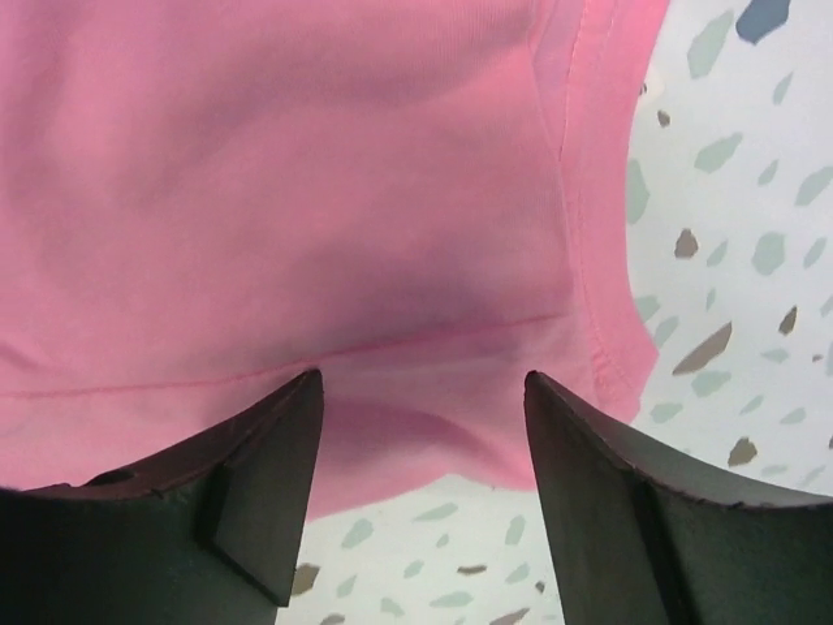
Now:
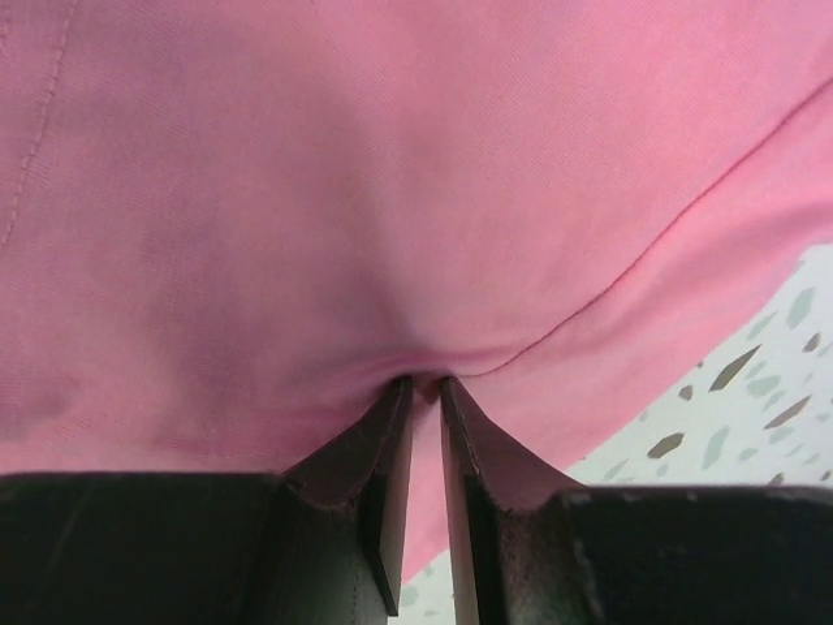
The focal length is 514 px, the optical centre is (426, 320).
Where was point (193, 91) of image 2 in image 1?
out of view
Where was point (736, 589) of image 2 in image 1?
on the gripper
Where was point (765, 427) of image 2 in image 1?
[675, 372]
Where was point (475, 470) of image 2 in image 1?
on the gripper
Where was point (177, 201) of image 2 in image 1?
out of view
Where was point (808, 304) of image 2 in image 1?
[634, 180]
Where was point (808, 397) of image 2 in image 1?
[729, 325]
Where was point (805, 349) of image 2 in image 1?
[673, 251]
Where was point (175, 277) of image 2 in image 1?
out of view
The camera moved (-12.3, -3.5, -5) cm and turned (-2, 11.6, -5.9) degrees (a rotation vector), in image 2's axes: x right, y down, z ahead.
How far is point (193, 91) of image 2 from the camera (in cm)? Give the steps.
Same point in image 1: out of view, so can't triangulate
Depth ≈ 9.4 cm
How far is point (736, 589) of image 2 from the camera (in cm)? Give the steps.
Same point in image 1: it moves with the camera, so can't triangulate
Depth ≈ 2.9 cm
